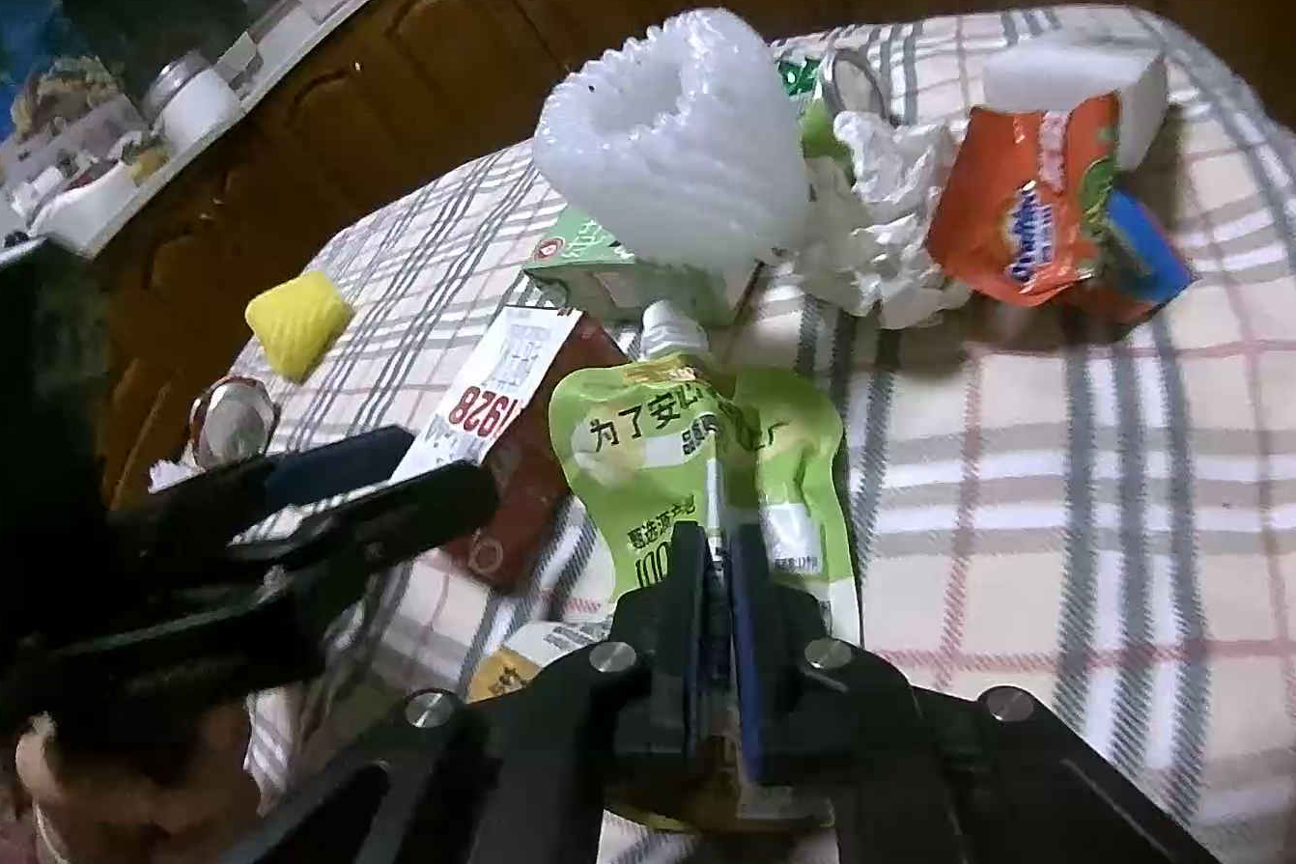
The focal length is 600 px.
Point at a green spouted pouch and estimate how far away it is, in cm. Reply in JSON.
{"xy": [656, 444], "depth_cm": 14.5}
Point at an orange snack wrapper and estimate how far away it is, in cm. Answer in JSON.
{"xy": [1015, 230], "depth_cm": 13.2}
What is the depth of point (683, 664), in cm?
8.0
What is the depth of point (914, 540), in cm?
12.5
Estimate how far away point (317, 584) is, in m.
0.093
